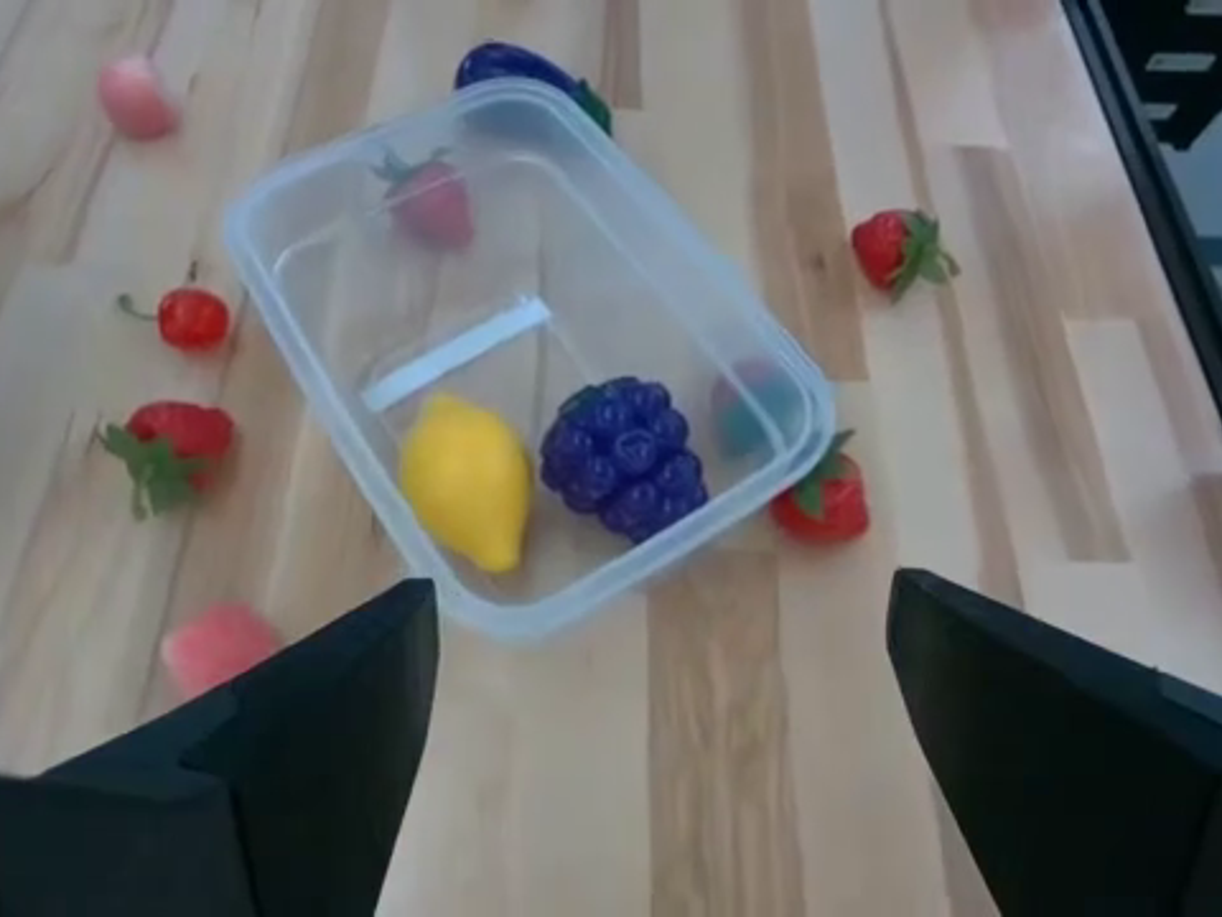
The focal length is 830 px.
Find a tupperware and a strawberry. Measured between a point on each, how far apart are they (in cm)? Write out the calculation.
Tupperware: at (589, 294), depth ≈ 31.3 cm
Strawberry: at (899, 253), depth ≈ 33.1 cm
Difference in the image plane ≈ 12.7 cm
Depth difference = 33.1 − 31.3 = 1.8 cm
Distance = √(difference in the image plane² + depth difference²) = √(12.7² + 1.8²) = 12.8 cm
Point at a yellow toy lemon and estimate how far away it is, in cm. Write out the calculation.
Pixel: (464, 462)
Edge pixels: (404, 449), (529, 511)
Apparent size = √((529 − 404)² + (511 − 449)²) = 140 px
Real size ≈ 4.6 cm
Distance = focal length × real size ÷ apparent size = 830 × 4.6 ÷ 140 = 27.3 cm
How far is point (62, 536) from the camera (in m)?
0.29
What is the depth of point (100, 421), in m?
0.31
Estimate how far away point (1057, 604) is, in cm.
29.2
